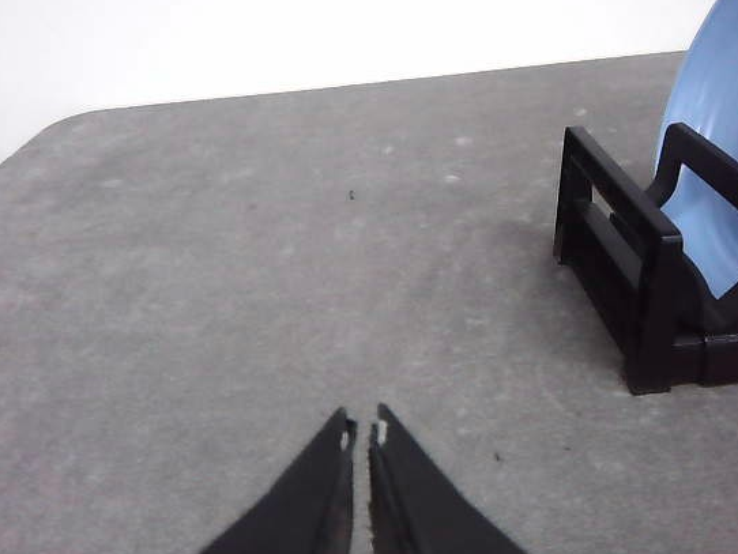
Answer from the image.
Ranking the spot at <179, 372> and the black rack by distance from the camera, which comes out farther? -> The spot at <179, 372>.
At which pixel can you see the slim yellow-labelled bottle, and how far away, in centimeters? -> I'd need a view that shows the slim yellow-labelled bottle, and this one doesn't.
